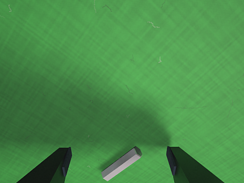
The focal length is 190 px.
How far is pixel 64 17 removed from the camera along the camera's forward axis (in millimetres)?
101

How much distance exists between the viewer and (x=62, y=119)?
13.0 centimetres

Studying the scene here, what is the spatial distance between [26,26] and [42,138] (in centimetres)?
7.7

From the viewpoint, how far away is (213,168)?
150 mm

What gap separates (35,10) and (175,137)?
4.62 inches

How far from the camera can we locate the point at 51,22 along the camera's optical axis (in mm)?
102

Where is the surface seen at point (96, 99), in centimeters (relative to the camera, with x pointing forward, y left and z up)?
(12.3, 1.6, -0.5)

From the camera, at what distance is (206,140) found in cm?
13.7

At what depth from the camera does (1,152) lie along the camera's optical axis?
0.473ft

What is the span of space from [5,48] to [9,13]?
2.0 cm

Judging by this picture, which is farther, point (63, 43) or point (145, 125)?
point (145, 125)

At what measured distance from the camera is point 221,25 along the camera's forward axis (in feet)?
0.33

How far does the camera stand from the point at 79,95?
0.12m

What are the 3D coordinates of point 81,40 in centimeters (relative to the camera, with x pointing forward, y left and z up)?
(10.6, 2.2, 2.8)

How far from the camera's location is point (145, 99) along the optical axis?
0.401 feet

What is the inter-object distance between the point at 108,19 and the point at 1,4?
0.179 ft

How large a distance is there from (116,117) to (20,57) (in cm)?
6.8

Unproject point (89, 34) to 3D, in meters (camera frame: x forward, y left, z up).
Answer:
(0.104, 0.018, 0.031)

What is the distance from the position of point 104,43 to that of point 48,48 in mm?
32
